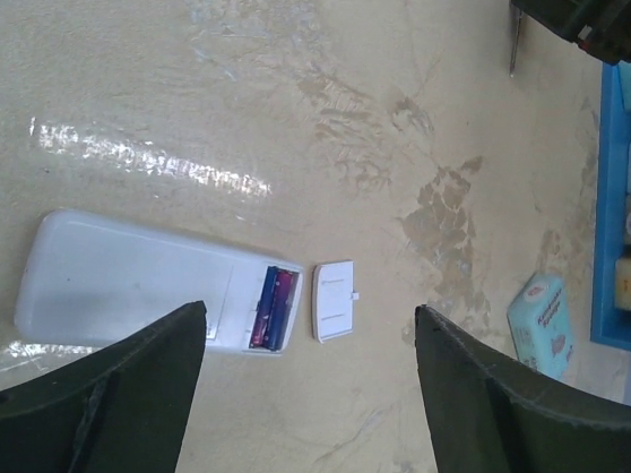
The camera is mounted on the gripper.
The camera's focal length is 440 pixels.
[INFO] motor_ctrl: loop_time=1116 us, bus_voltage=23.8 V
1. What margin of depth does the small white cover near (334, 299) have over the remote control near (135, 292)? A rough figure will do.
The small white cover near (334, 299) is farther by 92 millimetres.
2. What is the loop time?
1116 us
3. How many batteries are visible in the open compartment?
Two batteries.
4. Is the point at (219, 419) further back in the scene than the point at (602, 318)? Return a boolean.
False
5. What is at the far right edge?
It is a blue tray or bin with some items inside.
6. What's the z-distance of the point at (230, 247) from the camera? A rough figure will do.
223 millimetres.
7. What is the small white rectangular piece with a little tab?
It looks like a battery compartment cover.
